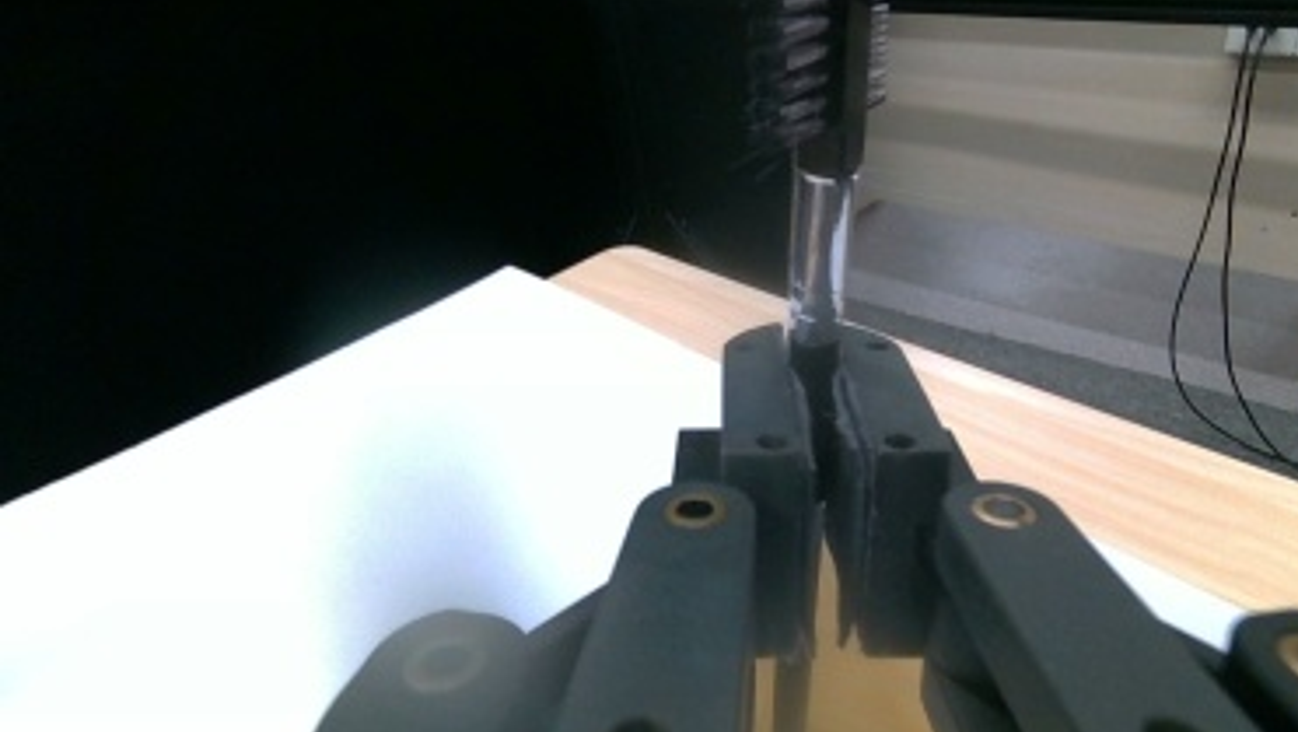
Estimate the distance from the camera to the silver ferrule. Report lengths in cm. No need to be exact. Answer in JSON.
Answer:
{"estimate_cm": 9}
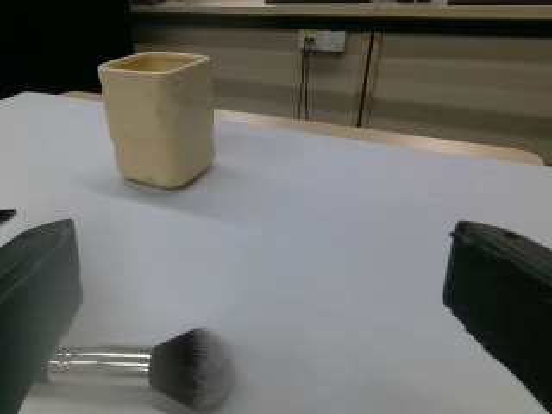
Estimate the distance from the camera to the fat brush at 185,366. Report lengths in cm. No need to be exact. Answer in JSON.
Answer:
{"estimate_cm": 17}
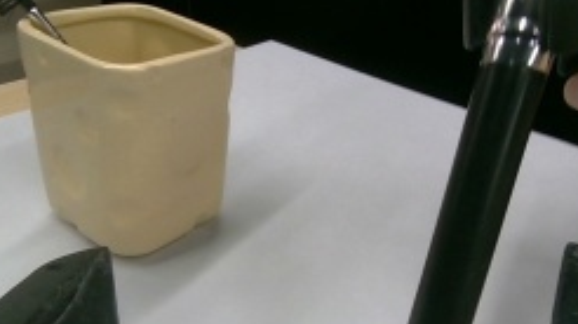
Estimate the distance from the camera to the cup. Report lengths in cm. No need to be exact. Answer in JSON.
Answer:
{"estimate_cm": 21}
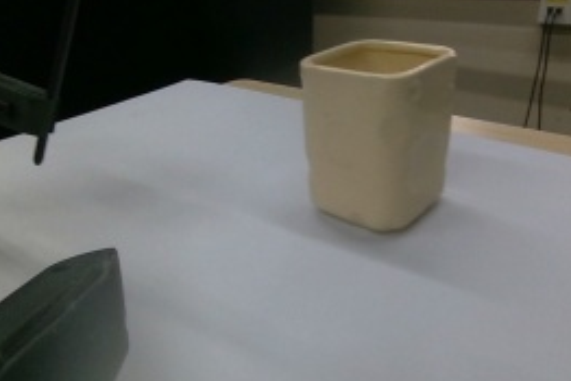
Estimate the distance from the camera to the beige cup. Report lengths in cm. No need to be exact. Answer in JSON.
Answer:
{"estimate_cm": 26}
